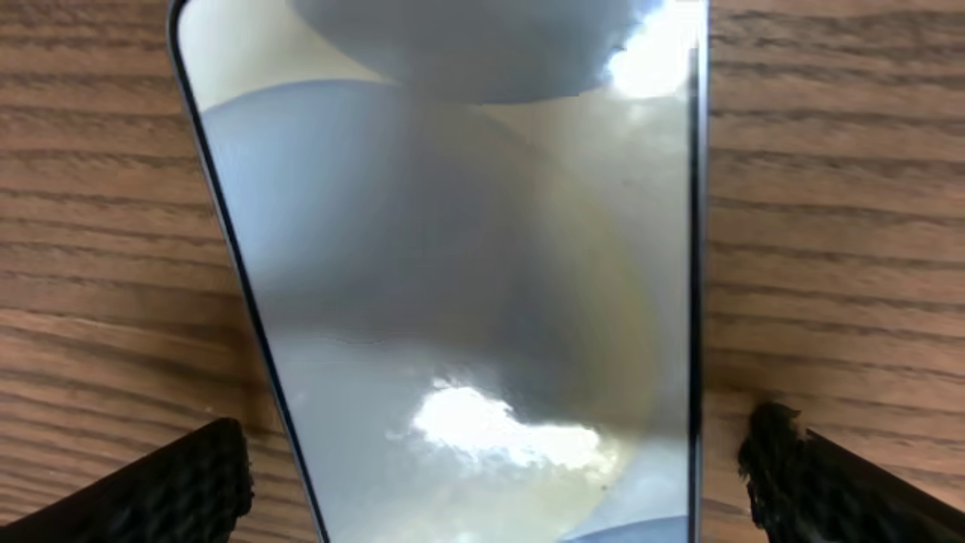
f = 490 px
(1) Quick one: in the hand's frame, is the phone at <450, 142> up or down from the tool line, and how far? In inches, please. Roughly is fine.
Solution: 2 inches up
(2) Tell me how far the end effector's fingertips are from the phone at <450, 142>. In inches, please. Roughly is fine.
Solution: 2 inches
